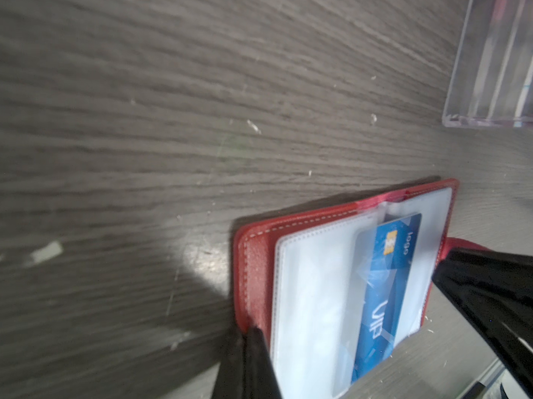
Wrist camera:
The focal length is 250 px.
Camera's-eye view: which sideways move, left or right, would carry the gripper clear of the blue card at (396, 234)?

left

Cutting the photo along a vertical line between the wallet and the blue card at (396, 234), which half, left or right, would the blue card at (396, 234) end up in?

right

